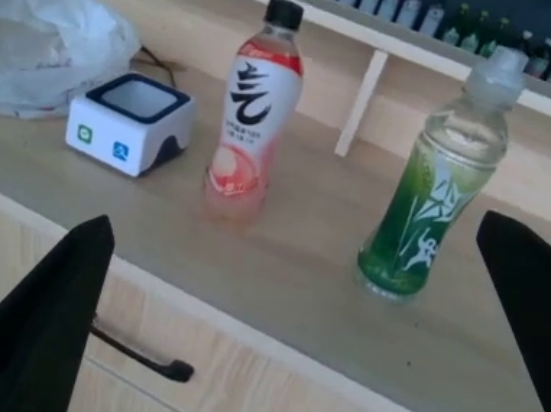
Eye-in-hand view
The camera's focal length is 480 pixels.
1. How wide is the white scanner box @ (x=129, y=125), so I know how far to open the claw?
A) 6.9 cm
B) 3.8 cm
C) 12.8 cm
C
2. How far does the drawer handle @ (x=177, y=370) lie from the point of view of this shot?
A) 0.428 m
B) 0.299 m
A
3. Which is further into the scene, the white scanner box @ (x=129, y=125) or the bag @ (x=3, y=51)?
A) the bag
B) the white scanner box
A
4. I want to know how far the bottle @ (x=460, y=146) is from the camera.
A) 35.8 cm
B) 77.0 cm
A
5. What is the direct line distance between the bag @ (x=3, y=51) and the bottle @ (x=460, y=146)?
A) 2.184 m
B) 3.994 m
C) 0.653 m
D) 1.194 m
C
